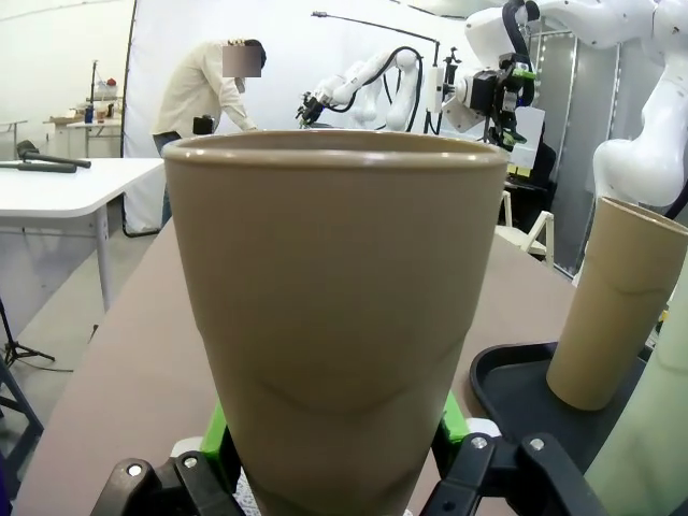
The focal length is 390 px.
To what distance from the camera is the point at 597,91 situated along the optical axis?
2.554m

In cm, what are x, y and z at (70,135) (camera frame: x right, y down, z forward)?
(-241.2, -116.2, 278.9)

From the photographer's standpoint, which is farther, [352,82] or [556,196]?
[556,196]

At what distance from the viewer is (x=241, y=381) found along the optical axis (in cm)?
7.8

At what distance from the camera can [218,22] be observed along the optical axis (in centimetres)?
237.3

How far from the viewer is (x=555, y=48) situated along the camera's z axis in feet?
9.455

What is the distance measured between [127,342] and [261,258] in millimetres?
264

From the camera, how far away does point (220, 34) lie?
241.4 centimetres

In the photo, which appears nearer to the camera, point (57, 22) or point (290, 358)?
point (290, 358)

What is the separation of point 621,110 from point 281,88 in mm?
2741

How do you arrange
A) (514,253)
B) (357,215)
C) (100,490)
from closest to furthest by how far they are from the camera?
(357,215), (100,490), (514,253)

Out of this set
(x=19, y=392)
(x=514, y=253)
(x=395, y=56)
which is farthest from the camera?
(x=395, y=56)

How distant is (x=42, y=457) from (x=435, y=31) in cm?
365.6

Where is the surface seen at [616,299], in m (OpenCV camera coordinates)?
(0.189, 0.023, 0.218)

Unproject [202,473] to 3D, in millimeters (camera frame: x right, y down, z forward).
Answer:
(-35, 54, 87)

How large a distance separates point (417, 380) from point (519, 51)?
59.1 centimetres

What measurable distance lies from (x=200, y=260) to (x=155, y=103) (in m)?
2.967

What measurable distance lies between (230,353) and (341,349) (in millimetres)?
24

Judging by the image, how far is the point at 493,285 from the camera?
1.584 feet

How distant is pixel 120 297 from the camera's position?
12.94 inches

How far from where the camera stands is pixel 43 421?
104.1 cm

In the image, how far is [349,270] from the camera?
0.198 ft

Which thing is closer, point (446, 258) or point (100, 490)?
point (446, 258)
